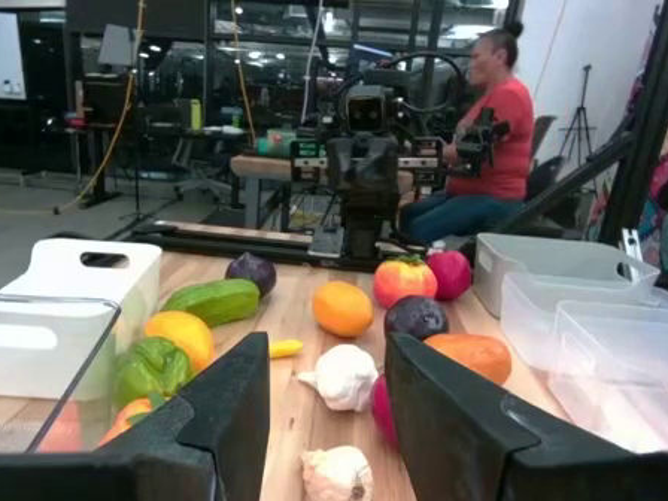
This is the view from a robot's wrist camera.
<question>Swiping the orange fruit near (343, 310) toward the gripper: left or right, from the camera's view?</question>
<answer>left</answer>
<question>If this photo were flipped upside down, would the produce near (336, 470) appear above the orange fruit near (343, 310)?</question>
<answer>yes</answer>
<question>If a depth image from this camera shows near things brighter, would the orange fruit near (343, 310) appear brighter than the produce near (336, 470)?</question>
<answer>no</answer>
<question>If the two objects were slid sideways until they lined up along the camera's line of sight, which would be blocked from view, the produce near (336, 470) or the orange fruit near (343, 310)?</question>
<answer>the orange fruit</answer>
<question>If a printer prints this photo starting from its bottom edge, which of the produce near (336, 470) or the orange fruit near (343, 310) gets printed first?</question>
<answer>the produce</answer>
